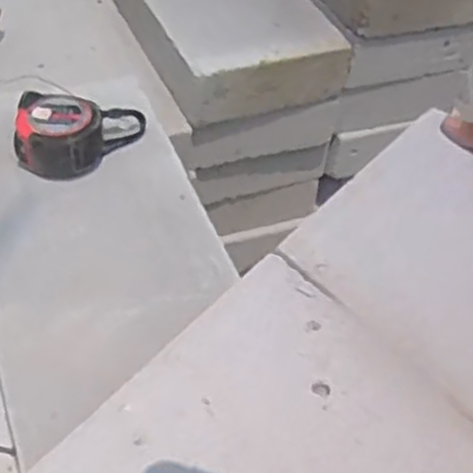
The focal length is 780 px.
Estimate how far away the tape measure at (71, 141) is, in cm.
69.9
